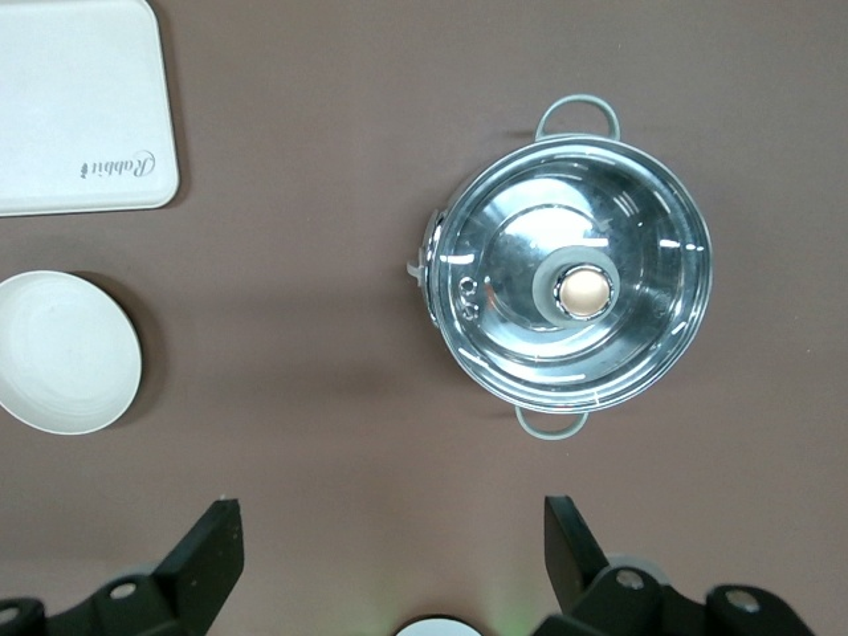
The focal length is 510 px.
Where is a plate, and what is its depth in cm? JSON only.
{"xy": [69, 343], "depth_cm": 60.8}
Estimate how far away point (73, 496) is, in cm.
65.3
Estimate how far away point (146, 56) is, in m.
0.54
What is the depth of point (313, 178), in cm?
56.0
